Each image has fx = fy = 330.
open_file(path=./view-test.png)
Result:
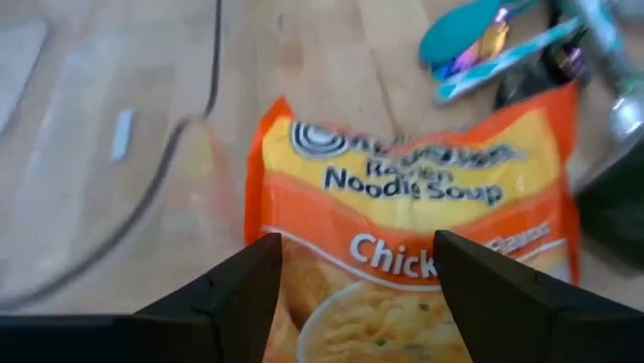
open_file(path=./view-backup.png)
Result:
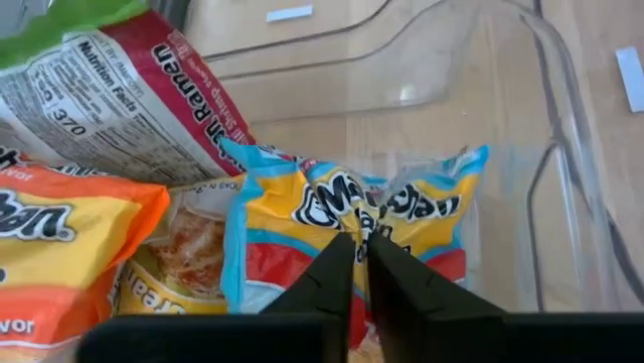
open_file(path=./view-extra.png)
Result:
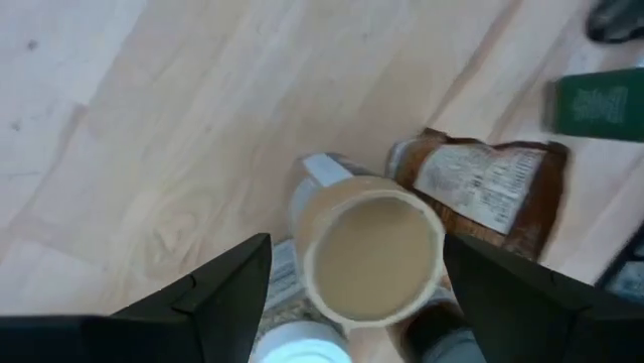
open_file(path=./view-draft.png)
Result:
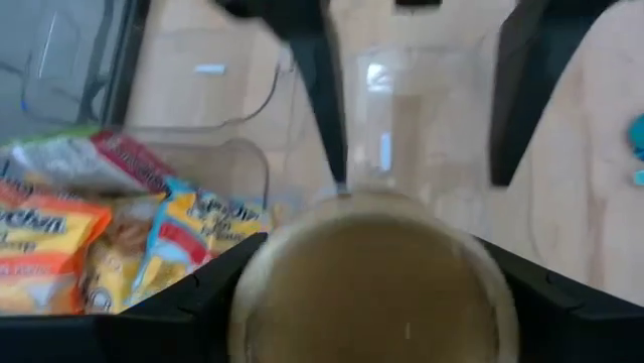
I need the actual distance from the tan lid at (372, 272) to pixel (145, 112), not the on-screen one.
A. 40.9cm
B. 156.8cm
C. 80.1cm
A. 40.9cm
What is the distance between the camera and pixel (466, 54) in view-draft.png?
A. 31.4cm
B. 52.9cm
A. 31.4cm
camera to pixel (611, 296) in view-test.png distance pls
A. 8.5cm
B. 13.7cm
B. 13.7cm
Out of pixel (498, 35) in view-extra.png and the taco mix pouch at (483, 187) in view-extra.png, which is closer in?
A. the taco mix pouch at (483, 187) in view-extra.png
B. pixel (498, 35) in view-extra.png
A. the taco mix pouch at (483, 187) in view-extra.png
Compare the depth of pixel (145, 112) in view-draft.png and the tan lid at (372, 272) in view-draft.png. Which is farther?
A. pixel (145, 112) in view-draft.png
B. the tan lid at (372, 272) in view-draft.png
A. pixel (145, 112) in view-draft.png
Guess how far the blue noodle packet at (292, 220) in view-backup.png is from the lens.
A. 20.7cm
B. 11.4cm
B. 11.4cm
